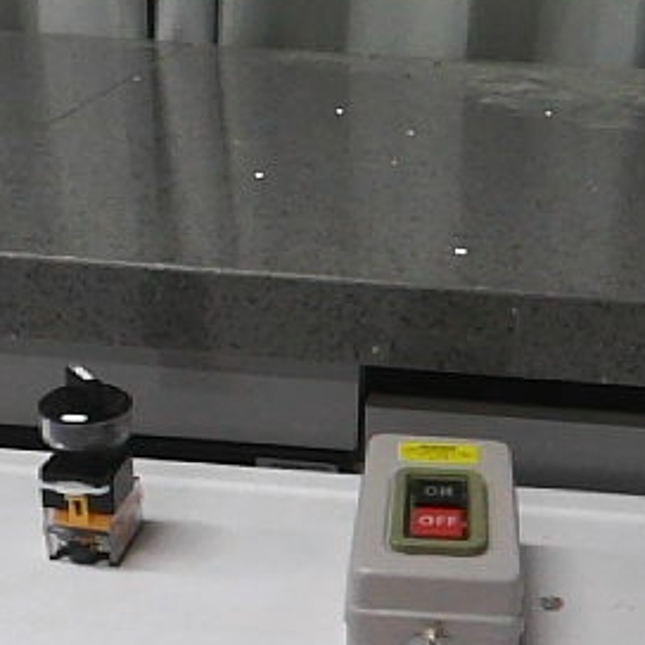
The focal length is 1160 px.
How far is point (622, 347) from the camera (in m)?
0.491
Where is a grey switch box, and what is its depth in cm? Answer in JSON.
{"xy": [432, 584], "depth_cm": 37.8}
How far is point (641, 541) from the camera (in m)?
0.495
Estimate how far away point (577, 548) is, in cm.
48.9
